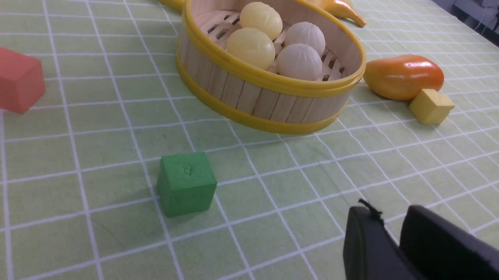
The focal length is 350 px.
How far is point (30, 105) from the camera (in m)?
0.305
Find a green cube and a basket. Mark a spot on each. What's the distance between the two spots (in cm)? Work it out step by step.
Green cube: at (186, 188), depth: about 25.3 cm
Basket: at (273, 97), depth: about 34.7 cm
Difference across the image: about 10.4 cm
Depth difference = 34.7 - 25.3 = 9.4 cm
Straight-line distance = sqrt(difference across the image^2 + depth difference^2) = sqrt(10.4^2 + 9.4^2) = 14.0 cm
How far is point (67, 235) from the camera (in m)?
0.238
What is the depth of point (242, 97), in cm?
35.4
